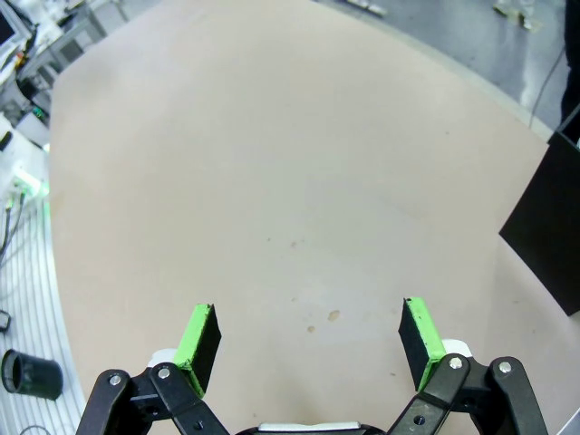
How far away does the spot at <308, 25> sit from the point where this was shot? 493 mm
The spot at <145, 89> is how far from the camera? 519 mm
Is the gap between the camera and the spot at <308, 275> smaller than 600 mm? True or false? true
Distance, the spot at <461, 61> to the spot at <459, 207>? 1789 mm
whats closer to the camera the spot at <461, 61> or the spot at <103, 331> the spot at <103, 331>
How far does the camera sit from the spot at <293, 239>? 317 mm
